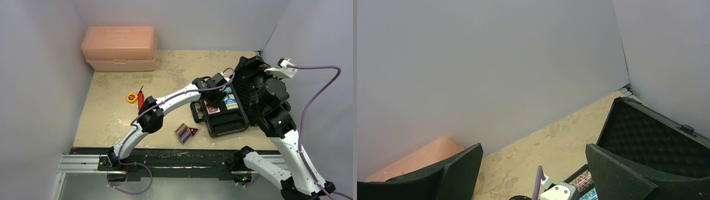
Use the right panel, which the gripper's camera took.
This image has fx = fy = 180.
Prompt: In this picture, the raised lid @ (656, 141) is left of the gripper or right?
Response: Right

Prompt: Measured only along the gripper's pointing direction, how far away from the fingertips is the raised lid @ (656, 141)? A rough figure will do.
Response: 0.14m

